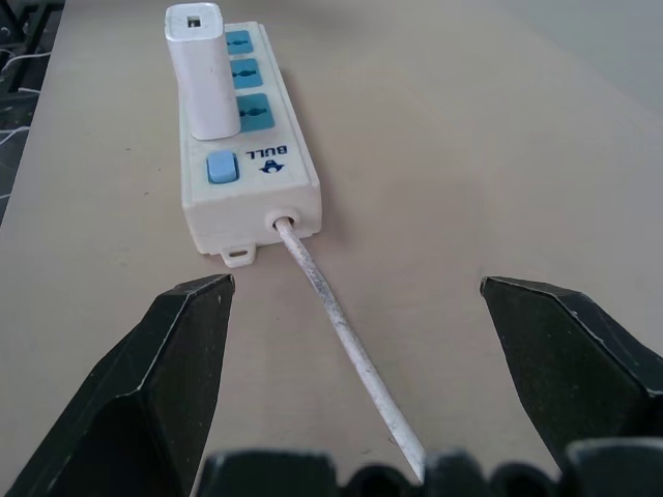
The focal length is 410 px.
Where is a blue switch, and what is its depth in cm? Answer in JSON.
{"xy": [221, 168], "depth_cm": 17.3}
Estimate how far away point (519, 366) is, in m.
0.09
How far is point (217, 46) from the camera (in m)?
0.16
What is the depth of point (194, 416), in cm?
7.3
